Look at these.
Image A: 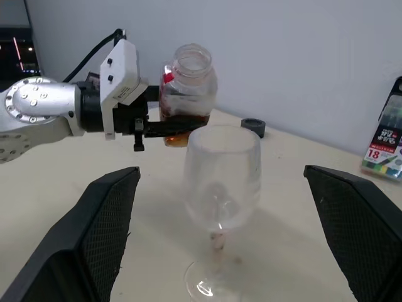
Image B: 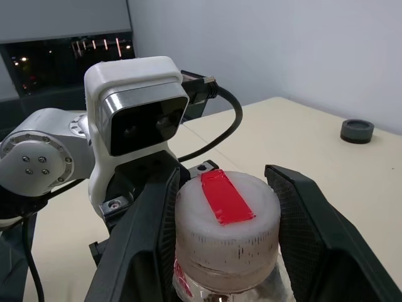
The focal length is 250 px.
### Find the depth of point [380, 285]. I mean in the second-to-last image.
The camera sees point [380, 285] at a depth of 62 millimeters.

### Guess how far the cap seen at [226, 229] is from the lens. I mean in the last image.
In camera coordinates, the cap seen at [226, 229] has a depth of 73 millimeters.

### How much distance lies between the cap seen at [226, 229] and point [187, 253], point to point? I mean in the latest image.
As the crow flies, the cap seen at [226, 229] to point [187, 253] is 18 millimeters.

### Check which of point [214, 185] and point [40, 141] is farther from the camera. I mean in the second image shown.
Of point [214, 185] and point [40, 141], the more remote from the camera is point [40, 141].

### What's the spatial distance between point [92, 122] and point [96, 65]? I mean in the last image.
The vector from point [92, 122] to point [96, 65] has a length of 32 millimeters.

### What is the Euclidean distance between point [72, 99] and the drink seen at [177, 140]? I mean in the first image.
The drink seen at [177, 140] lies at a distance from point [72, 99] of about 119 millimeters.

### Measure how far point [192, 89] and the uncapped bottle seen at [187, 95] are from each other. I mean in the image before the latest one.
The 3D distance between point [192, 89] and the uncapped bottle seen at [187, 95] comes to 8 millimeters.

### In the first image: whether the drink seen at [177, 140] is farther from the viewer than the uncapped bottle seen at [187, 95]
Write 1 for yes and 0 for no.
1

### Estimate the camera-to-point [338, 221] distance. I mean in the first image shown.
The camera sees point [338, 221] at a depth of 80 millimeters.

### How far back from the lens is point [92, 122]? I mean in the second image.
The depth of point [92, 122] is 133 millimeters.

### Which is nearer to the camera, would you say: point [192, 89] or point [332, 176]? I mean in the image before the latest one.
In the comparison between point [192, 89] and point [332, 176], the closer to the camera is point [332, 176].

